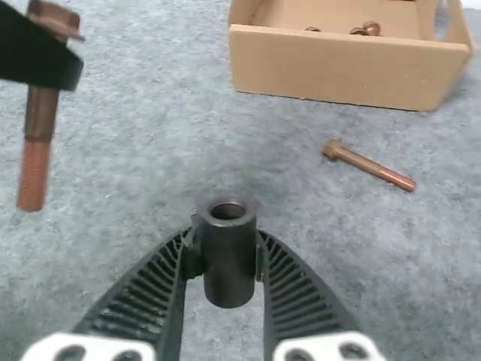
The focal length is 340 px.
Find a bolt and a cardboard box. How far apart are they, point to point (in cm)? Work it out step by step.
Bolt: pixel (333, 150), depth ≈ 27.4 cm
Cardboard box: pixel (404, 68), depth ≈ 27.6 cm
Offset across the image ≈ 8.8 cm
Depth offset = 27.6 − 27.4 = 0.2 cm
Total distance = √(offset across the image² + depth offset²) = √(8.8² + 0.2²) = 8.8 cm
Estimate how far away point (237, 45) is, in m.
0.288
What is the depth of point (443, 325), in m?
0.216
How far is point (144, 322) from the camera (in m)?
0.083
